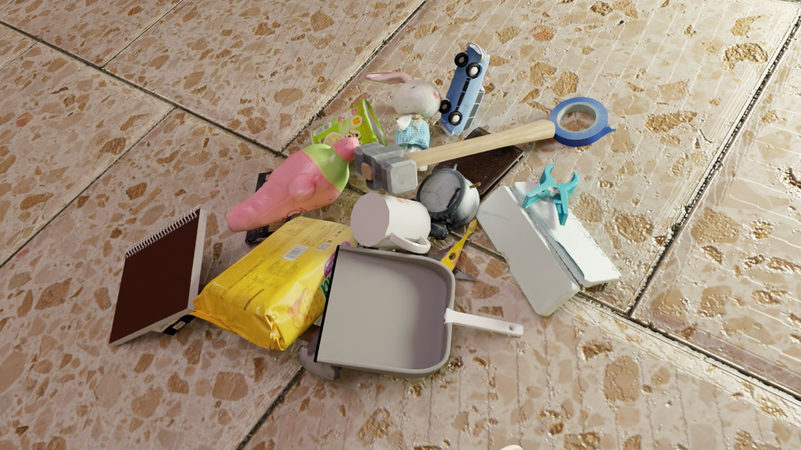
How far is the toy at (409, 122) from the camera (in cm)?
94.8
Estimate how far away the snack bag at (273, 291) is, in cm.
80.9
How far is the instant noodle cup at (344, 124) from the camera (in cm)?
98.8
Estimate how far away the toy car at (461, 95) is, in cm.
95.1
